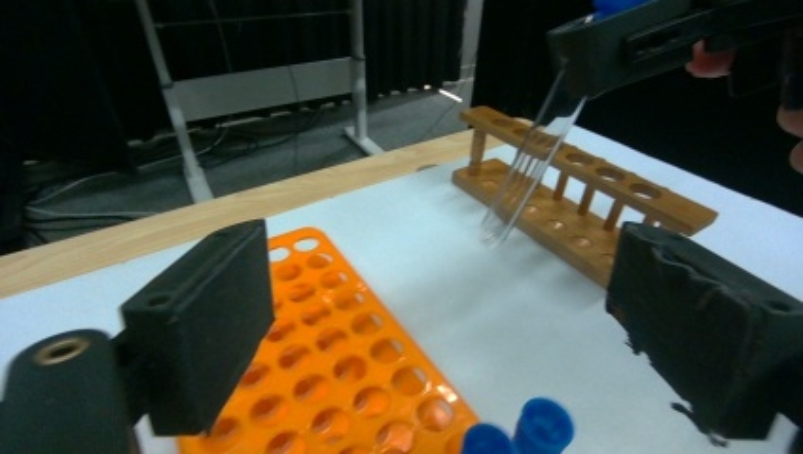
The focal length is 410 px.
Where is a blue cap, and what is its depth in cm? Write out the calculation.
Position in the image: (544, 428)
Edges: (517, 425), (572, 425)
Size in pixels = 572 - 517 = 55 px
True size ≈ 1.7 cm
Distance = focal length · true size / size in pixels = 410 · 1.7 / 55 = 12.7 cm
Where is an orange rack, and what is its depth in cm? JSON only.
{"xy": [343, 392], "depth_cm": 20.7}
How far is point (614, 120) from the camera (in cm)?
110.1
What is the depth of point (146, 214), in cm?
149.0
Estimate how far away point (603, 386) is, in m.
0.268
